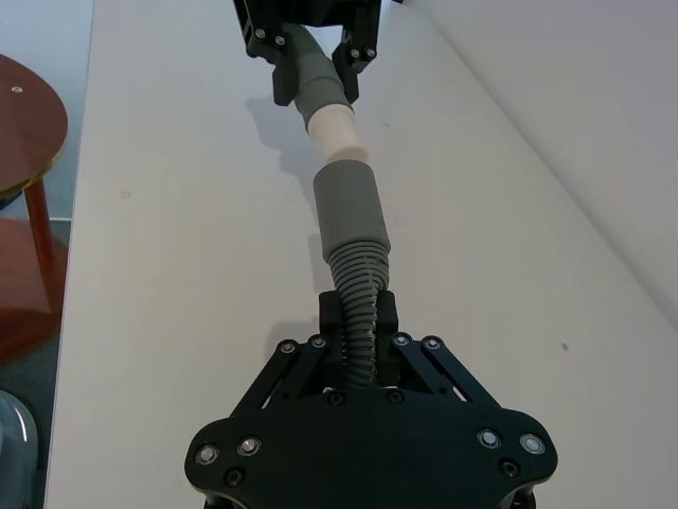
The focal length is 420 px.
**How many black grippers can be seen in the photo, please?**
There are two black grippers in view.

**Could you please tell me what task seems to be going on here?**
It looks like a ribbed hose and a tube are being joined together or pulled apart.

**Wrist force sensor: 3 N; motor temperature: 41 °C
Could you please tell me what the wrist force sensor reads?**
The wrist force sensor reads 3 N.

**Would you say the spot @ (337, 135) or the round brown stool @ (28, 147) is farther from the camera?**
the round brown stool

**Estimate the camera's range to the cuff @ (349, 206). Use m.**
roughly 0.188 metres

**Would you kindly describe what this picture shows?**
Black grippers hold a grey ribbed hose and a grey tube with a pale end above a white surface, with a round brown piece of furniture at the left edge.

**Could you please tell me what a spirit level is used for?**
A spirit level is used to check whether a surface is perfectly horizontal or vertical.

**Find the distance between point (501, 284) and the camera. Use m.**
roughly 0.355 metres

